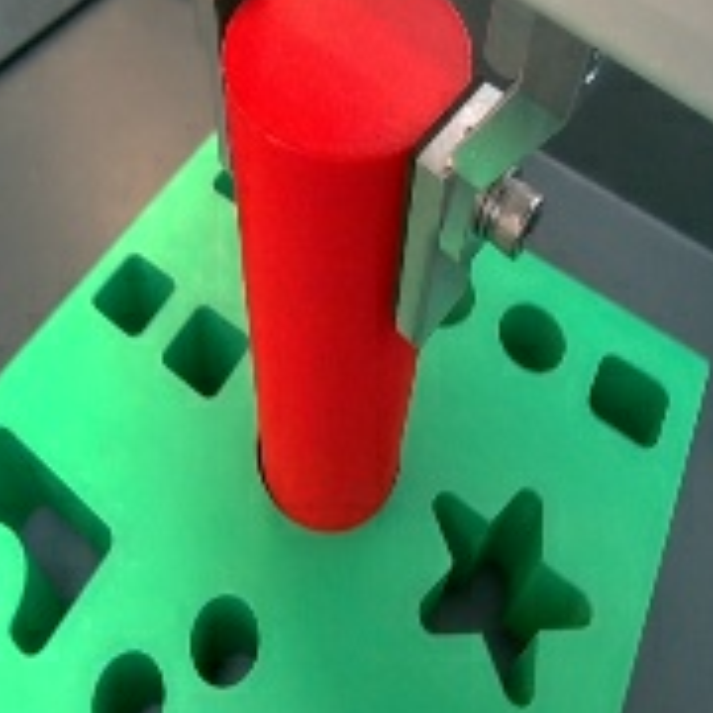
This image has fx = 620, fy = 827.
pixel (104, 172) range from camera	34.5 cm
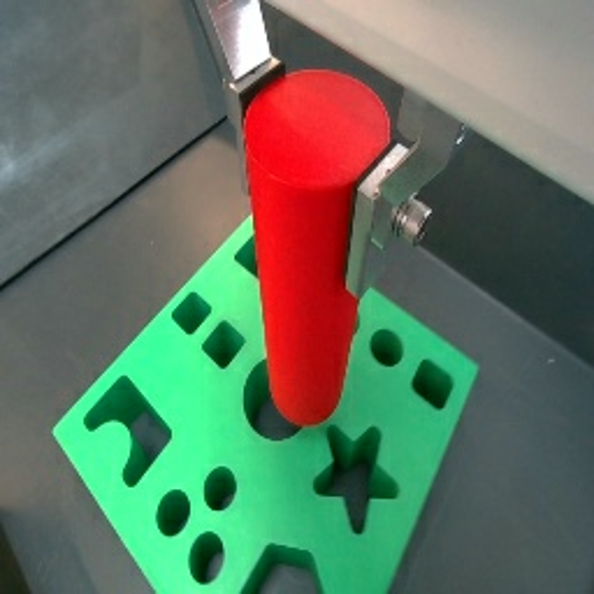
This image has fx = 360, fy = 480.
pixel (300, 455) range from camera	24.9 cm
